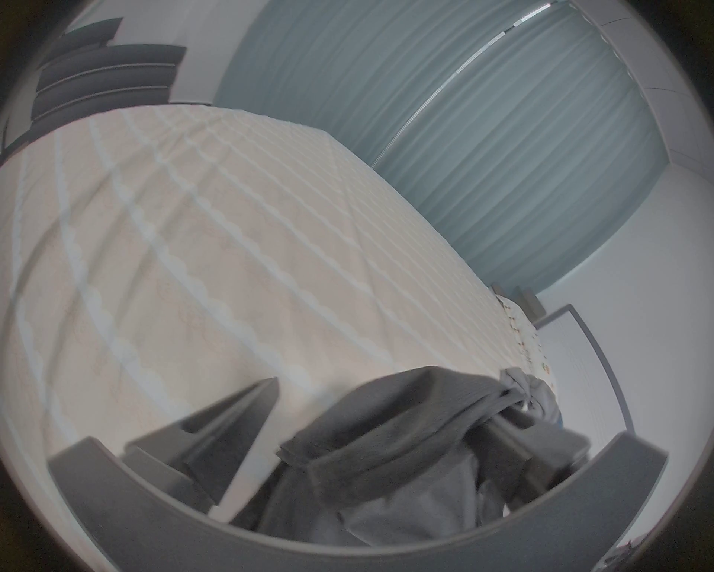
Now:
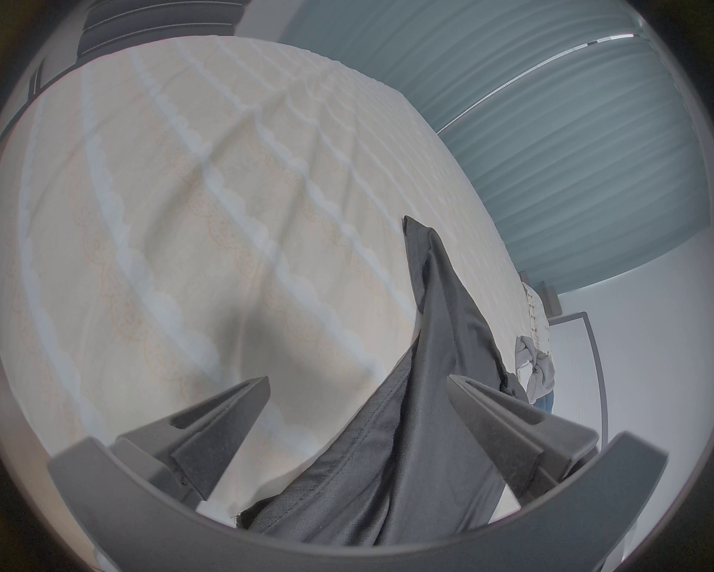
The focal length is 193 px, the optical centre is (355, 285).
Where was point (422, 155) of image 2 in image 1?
[328, 190]
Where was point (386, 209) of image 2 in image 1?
[199, 292]
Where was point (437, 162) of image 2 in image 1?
[357, 193]
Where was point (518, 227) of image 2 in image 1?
[478, 239]
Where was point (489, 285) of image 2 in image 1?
[442, 328]
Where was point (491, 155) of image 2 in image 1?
[433, 173]
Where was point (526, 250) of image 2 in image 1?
[492, 260]
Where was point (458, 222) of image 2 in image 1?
[381, 260]
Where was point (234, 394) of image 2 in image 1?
on the gripper
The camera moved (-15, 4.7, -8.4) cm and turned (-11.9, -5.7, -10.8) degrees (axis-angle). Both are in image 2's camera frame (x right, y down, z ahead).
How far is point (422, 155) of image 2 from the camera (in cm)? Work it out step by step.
In image 1: (328, 190)
Lens distortion: too large to triangulate
Estimated depth ≈ 43.2 cm
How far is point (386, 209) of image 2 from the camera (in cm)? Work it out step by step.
In image 1: (199, 292)
Lens distortion: too large to triangulate
Estimated depth ≈ 22.5 cm
